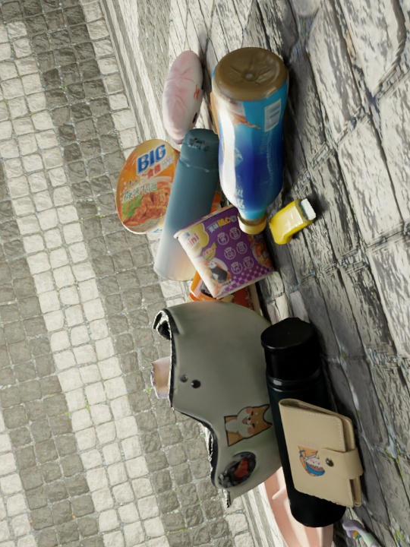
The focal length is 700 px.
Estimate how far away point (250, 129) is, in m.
0.634
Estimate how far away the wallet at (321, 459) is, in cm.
72.7
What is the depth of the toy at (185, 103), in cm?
100.2
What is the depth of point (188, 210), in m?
0.970
